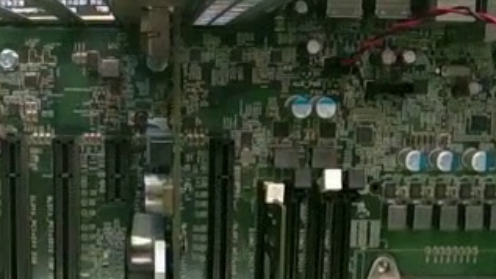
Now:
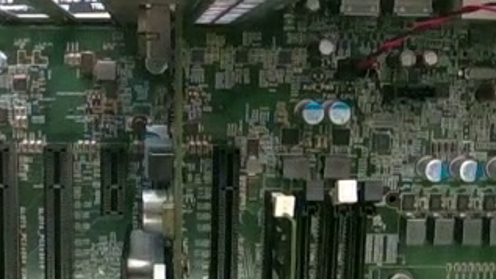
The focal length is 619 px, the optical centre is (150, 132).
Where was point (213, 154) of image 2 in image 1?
[209, 146]
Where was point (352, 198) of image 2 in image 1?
[338, 185]
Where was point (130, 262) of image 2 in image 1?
[133, 241]
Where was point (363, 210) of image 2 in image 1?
[348, 198]
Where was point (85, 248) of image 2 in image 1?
[91, 233]
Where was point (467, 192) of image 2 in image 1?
[444, 180]
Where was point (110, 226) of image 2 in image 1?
[114, 213]
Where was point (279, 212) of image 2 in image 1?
[270, 198]
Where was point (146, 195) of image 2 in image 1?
[147, 179]
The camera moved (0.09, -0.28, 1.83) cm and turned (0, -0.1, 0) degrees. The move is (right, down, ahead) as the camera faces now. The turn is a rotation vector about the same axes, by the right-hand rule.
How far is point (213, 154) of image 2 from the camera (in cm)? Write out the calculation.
Match in image 1: (209, 146)
Lens distortion: small
Corrected for the turn = (209, 146) rotated by (0, 0.1, 0) degrees = (210, 146)
Parallax in y = 146 − 154 = -8 px, too small to triangulate
Estimated depth ≈ 22.5 cm
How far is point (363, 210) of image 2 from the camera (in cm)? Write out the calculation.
Match in image 1: (348, 198)
Lens distortion: small
Corrected for the turn = (348, 198) rotated by (0, 0.1, 0) degrees = (349, 198)
Parallax in x = 349 − 363 = -14 px
Pixels from centre = 349 − 150 = 199 px
Depth = (focal length × move right − pixels from centre × move ahead) / parallax = (619 × 0.09 − 199 × 1.83) / (-14) = (55.71 − 364.17) / (-14) = -308.46 / (-14) = 22.0 cm
